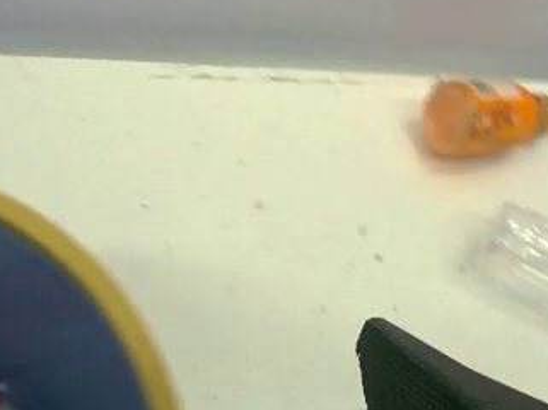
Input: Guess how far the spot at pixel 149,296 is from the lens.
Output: 51.4cm
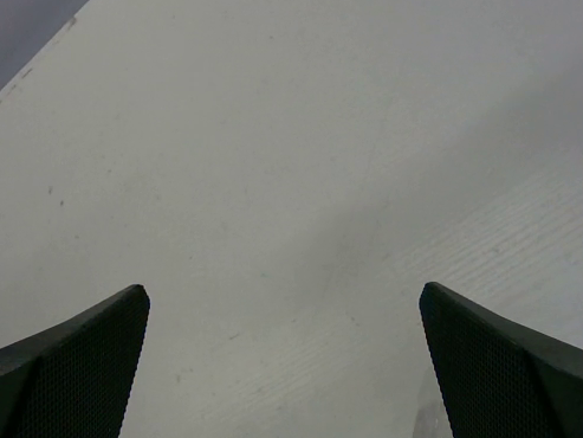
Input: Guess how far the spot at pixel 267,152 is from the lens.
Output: 37.6cm
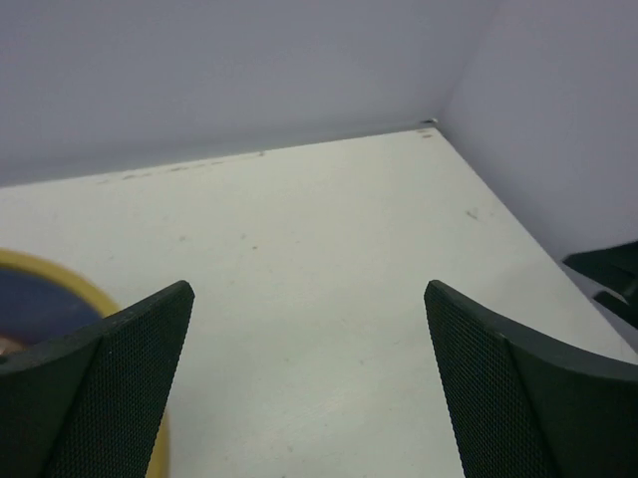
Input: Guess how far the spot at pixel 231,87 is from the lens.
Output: 63.8cm
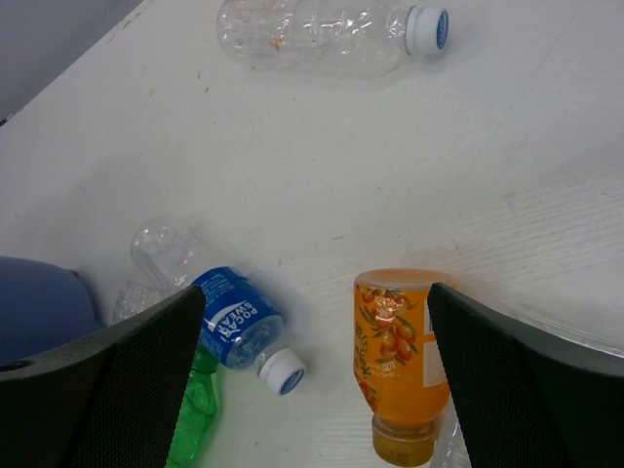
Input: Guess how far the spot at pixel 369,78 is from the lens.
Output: 33.0cm
